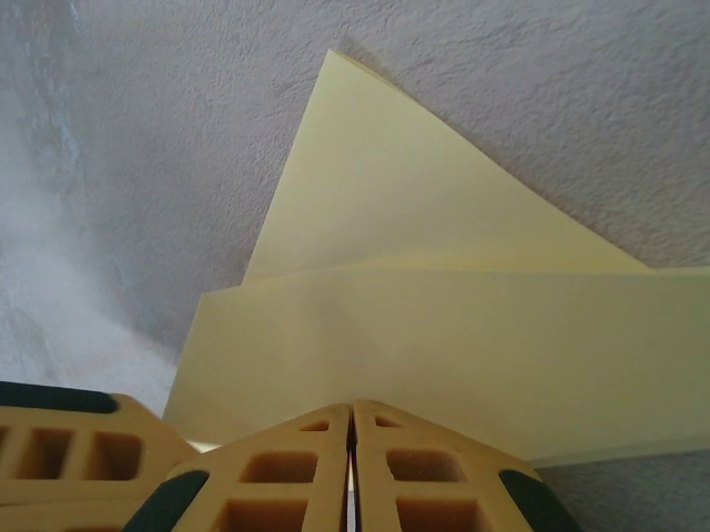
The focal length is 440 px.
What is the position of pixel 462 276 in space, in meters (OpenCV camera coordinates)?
(0.017, 0.002, 0.068)

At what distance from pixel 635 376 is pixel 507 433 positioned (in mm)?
22

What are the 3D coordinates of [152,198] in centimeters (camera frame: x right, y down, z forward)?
(-5.5, -1.8, 11.9)

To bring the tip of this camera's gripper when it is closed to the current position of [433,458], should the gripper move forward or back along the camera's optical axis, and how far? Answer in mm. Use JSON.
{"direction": "back", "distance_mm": 22}

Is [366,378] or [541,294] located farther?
[366,378]

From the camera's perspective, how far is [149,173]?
0.116 meters

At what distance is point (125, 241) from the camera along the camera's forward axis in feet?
0.449

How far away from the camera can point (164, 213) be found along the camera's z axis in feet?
0.386

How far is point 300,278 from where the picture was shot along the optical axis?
91 millimetres

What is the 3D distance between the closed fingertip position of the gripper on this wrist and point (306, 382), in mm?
14

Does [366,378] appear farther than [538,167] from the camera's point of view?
Yes

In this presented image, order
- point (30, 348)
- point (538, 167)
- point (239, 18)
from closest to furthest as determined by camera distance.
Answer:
point (538, 167) < point (239, 18) < point (30, 348)

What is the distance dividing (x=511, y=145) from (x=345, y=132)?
1.09 inches

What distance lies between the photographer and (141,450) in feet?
0.300

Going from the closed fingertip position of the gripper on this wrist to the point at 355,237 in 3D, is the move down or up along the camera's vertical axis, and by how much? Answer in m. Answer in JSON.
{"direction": "up", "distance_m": 0.038}

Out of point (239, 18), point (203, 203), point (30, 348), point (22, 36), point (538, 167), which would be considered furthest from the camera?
point (30, 348)

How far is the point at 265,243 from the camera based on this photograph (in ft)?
0.309

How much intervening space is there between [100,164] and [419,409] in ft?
0.388

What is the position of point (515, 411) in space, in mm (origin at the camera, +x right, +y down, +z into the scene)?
(25, 23, 68)

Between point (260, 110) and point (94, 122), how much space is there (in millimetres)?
72

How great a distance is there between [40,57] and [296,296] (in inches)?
4.72

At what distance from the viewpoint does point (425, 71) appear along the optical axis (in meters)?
0.062

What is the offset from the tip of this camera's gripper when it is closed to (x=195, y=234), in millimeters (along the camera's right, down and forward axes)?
(-41, -41, 17)

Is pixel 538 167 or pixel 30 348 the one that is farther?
pixel 30 348

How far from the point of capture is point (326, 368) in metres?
0.093

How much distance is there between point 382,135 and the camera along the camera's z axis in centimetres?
6.9

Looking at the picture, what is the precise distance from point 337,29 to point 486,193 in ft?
0.115
